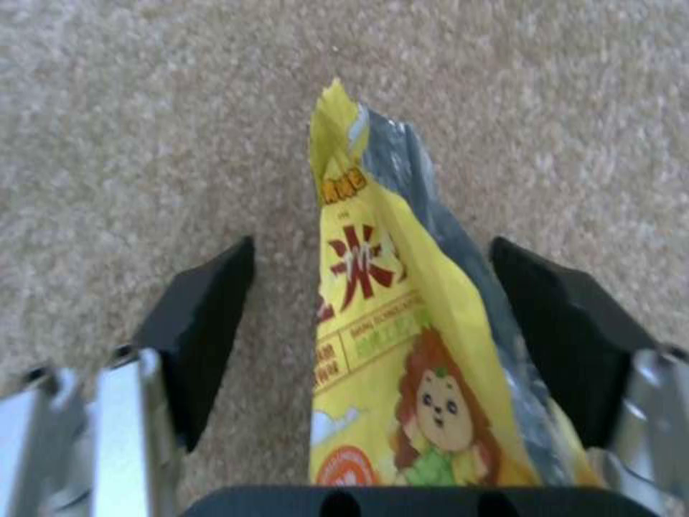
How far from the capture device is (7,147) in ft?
0.399
